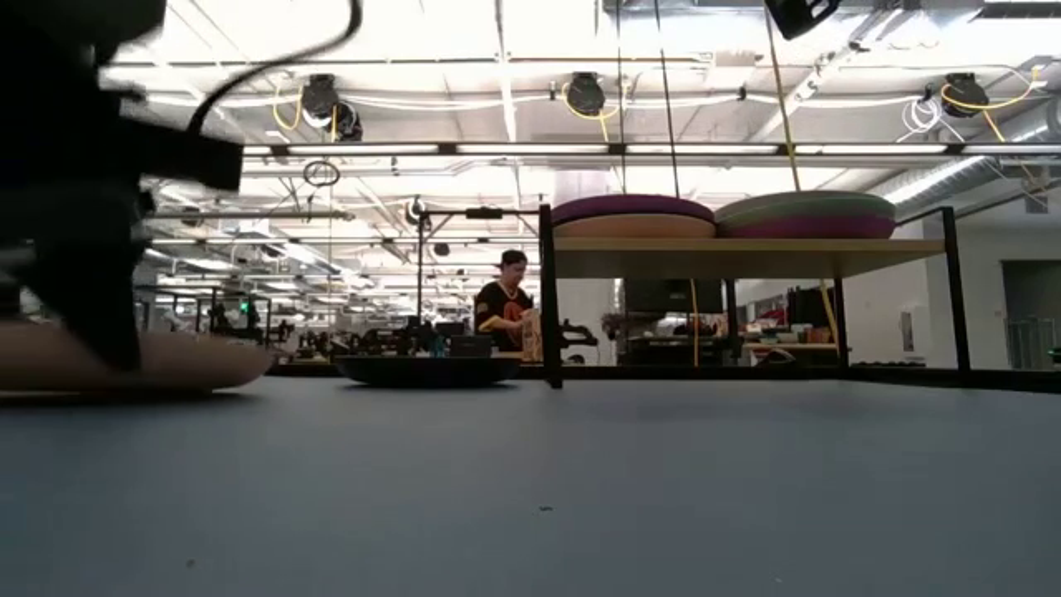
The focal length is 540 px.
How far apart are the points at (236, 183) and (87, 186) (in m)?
0.093
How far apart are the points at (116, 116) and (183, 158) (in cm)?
3.2
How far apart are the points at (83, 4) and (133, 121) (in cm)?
7.6
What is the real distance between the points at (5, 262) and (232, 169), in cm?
10.3
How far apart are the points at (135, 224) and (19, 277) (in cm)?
8.5
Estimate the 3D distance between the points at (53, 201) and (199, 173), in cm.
8.7
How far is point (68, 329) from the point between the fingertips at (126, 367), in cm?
3.6
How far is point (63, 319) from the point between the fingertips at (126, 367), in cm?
4.1
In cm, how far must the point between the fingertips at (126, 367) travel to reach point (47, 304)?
5.1
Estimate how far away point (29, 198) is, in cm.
19.6
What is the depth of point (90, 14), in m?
0.208
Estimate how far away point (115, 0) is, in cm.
20.3
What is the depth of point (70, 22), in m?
0.213
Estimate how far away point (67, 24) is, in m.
0.215
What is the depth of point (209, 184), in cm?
28.4
